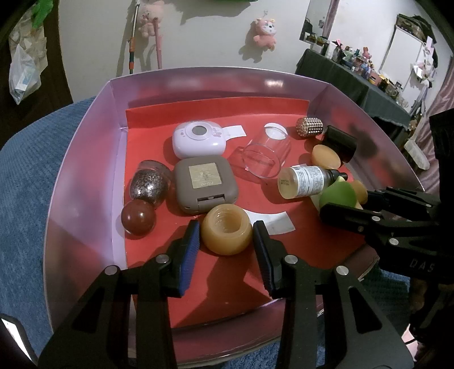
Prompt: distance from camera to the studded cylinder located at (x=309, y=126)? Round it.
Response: Maybe 19 cm.

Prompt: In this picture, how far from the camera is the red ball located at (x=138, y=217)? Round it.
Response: Approximately 10 cm.

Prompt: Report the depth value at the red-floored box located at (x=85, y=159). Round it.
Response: Depth: 9 cm.

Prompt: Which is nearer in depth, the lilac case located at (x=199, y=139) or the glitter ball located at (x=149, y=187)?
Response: The glitter ball, I think.

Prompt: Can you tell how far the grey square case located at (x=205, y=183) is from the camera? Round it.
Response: Its depth is about 13 cm.

